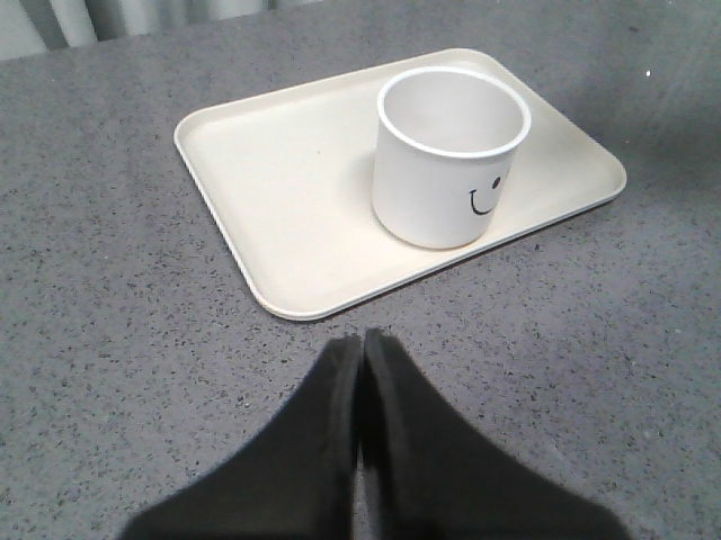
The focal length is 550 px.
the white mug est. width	8 centimeters
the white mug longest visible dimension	12 centimeters
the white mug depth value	39 centimeters
